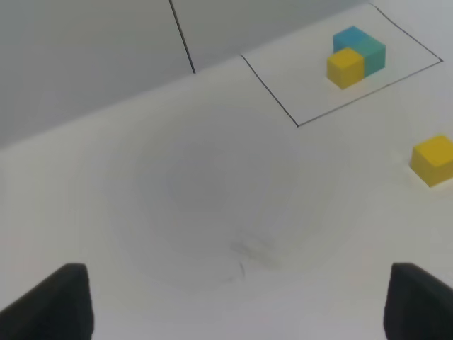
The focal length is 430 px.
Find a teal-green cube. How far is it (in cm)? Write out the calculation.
Pixel: (369, 47)
Endpoints: (364, 39), (379, 70)
Size in the image = sqrt((379 - 364)^2 + (70 - 39)^2) = 34 px
True size ≈ 4.8 cm
Distance from the camera = focal length * true size / size in the image = 430 * 4.8 / 34 = 60.7 cm
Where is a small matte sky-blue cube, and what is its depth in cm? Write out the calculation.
Pixel: (350, 37)
Endpoints: (334, 45), (362, 31)
Size in the image = sqrt((362 - 334)^2 + (45 - 31)^2) = 31 px
True size ≈ 4.3 cm
Distance from the camera = focal length * true size / size in the image = 430 * 4.3 / 31 = 59.6 cm
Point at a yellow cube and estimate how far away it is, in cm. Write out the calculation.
Pixel: (345, 64)
Endpoints: (327, 77), (363, 59)
Size in the image = sqrt((363 - 327)^2 + (77 - 59)^2) = 40 px
True size ≈ 5.2 cm
Distance from the camera = focal length * true size / size in the image = 430 * 5.2 / 40 = 55.9 cm
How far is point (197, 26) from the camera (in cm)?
66.0
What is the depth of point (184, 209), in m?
0.520
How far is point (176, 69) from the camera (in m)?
0.690
